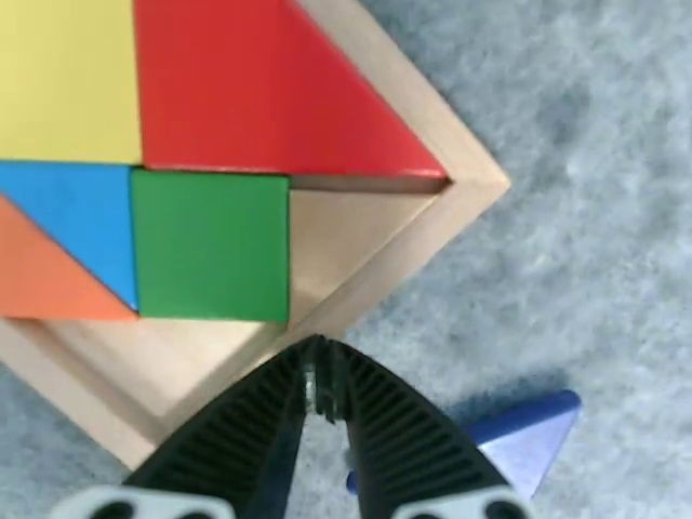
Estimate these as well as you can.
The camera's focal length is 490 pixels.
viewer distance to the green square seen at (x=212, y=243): 11 centimeters.
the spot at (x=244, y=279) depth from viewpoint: 11 centimeters.
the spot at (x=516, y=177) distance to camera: 12 centimeters.
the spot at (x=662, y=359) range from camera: 13 centimeters.
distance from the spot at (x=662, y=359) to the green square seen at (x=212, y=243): 12 centimeters.
